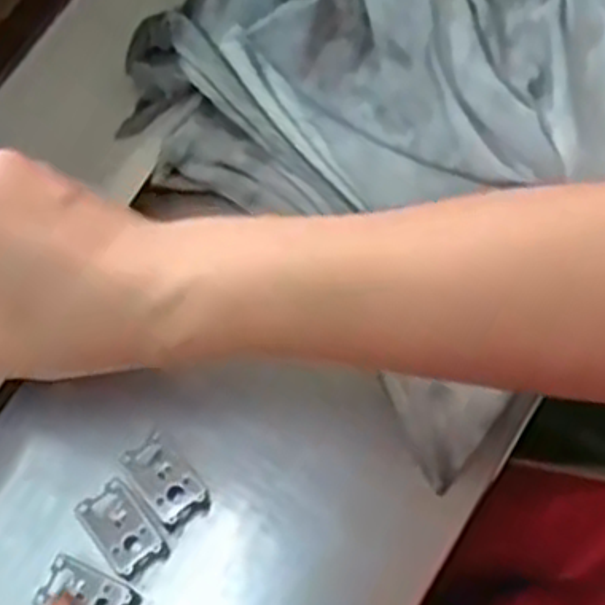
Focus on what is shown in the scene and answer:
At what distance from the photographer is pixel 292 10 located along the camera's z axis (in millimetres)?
439

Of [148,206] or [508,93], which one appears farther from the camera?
[148,206]

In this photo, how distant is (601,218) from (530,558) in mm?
172

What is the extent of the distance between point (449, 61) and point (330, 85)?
51 mm

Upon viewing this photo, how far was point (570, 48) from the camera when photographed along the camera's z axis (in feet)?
1.432

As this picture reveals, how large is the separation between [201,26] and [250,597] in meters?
0.250

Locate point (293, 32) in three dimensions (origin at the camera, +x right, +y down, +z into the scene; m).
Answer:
(-0.004, -0.114, 0.440)

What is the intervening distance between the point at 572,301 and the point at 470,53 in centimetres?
13.5

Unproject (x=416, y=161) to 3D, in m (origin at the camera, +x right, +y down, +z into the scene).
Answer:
(0.049, -0.060, 0.449)

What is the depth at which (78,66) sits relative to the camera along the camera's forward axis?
53.1 centimetres

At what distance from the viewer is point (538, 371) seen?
1.200 feet

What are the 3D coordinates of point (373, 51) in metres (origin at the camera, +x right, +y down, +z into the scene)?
(0.030, -0.107, 0.444)

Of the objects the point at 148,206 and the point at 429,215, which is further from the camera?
the point at 148,206

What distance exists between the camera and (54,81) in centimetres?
53.2

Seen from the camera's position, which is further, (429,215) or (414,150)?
(414,150)

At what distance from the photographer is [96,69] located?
1.711 ft

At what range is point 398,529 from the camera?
0.453 meters

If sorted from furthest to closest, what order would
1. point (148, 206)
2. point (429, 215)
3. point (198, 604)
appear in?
point (148, 206) > point (198, 604) > point (429, 215)

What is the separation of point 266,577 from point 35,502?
102mm

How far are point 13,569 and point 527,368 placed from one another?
8.90 inches

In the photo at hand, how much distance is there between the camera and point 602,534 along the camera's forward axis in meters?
0.462

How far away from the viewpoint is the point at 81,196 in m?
0.365

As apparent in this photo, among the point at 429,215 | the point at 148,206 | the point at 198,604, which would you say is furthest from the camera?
the point at 148,206
